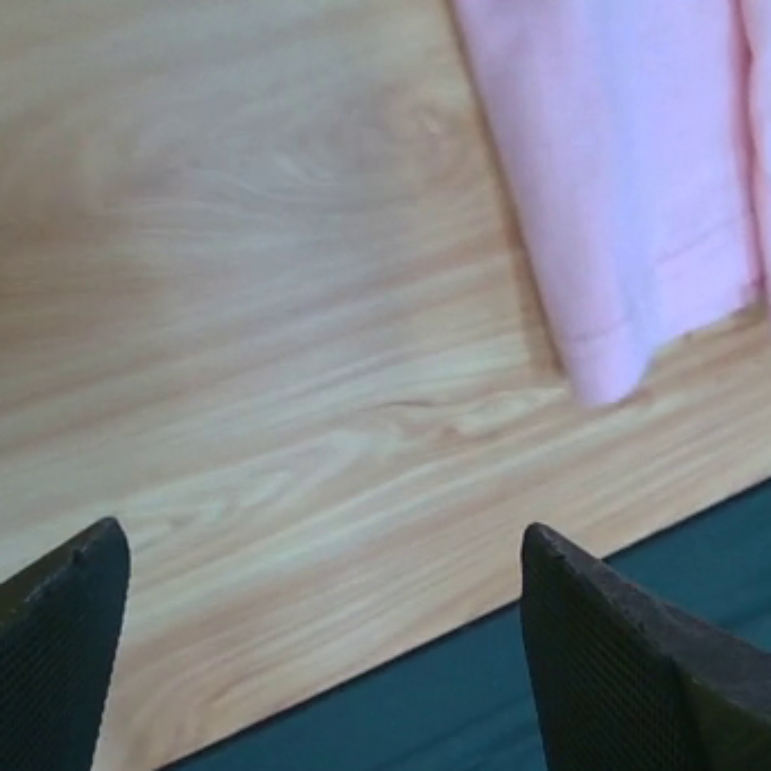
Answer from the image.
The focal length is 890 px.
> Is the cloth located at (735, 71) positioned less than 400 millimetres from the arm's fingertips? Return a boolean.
true
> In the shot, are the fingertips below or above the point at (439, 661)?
above
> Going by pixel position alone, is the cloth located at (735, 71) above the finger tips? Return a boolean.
true
